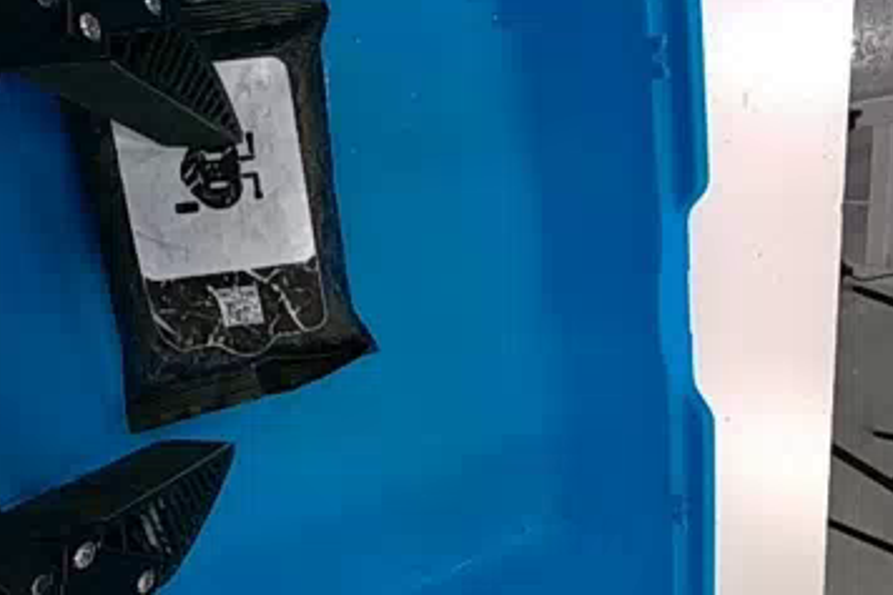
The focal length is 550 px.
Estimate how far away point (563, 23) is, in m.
0.206
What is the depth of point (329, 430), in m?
0.233
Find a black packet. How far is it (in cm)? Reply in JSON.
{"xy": [242, 325], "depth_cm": 18.3}
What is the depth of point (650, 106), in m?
0.186
